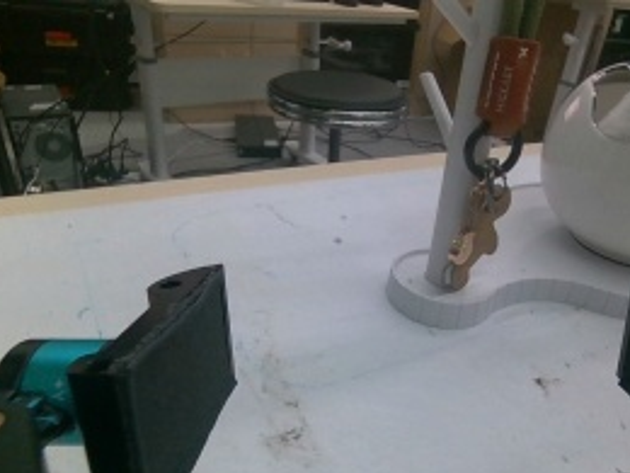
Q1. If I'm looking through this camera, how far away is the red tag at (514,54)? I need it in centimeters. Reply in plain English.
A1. The camera is separated from the red tag at (514,54) by 21.3 cm.

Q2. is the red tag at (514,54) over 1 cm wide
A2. yes

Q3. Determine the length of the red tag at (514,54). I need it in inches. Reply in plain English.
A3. A ruler laid along the red tag at (514,54) would read about 1.6 in.

